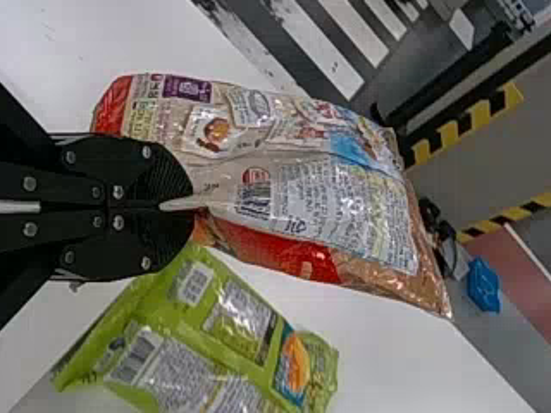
Q: Answer this for the image: the point at (109,36) closer to the camera than the point at (484,212)?
A: yep
Q: What's the camera depth reading for the point at (386,102)? Report lengths in millimeters.
A: 2688 millimetres
Q: Say the depth of the point at (178,274). Report lengths in millimeters.
A: 342 millimetres
Q: how far away is the point at (353,367) from the camera in this shot
Report lengths in millimeters.
A: 433 millimetres
Q: Now determine: the point at (49,302) or the point at (481,341), which is farther from the camera?
A: the point at (481,341)
Q: The point at (178,274) from the point at (484,212), distance? Report lengths in millimeters.
A: 2240 millimetres
